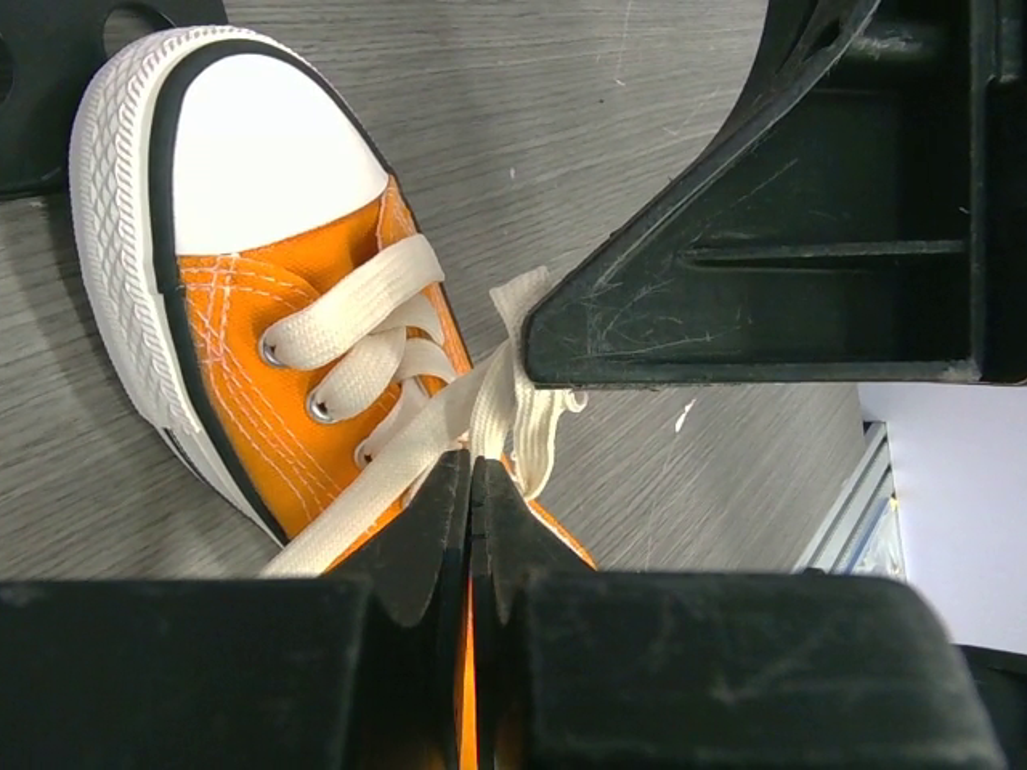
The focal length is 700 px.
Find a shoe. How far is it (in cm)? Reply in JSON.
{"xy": [307, 389], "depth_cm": 15.4}
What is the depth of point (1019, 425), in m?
0.561
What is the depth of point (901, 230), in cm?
13.3
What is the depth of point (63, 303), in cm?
15.7
